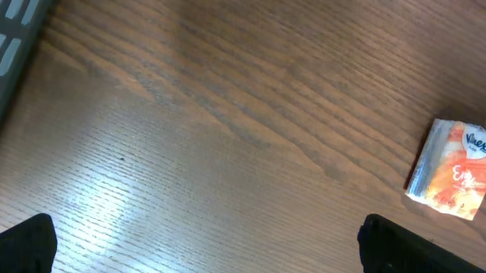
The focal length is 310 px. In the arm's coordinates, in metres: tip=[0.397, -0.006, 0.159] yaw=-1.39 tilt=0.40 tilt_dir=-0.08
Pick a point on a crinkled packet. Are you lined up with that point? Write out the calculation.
Crinkled packet: at (456, 161)
Going straight down, the gripper lands at: (182, 150)
Error right in the picture: about 0.224 m
Error up in the picture: about -0.005 m
Picture right, in the arm's axes = (cos(yaw), sin(yaw)) = (cos(-1.39), sin(-1.39)) = (0.180, -0.984)
Picture up, in the arm's axes = (-sin(yaw), cos(yaw)) = (0.984, 0.180)
Move = error right * picture right + error up * picture up = 0.224 * (0.180, -0.984) + (-0.005) * (0.984, 0.180) = (0.035, -0.221) m
New position = tip + move = (0.397, -0.006) + (0.035, -0.221) = (0.432, -0.227) m
Length of the move = sqrt(0.035^2 + (-0.221)^2) = 0.224 m
Lined up (within 0.02 m)? 0.224 >= 0.02, so no
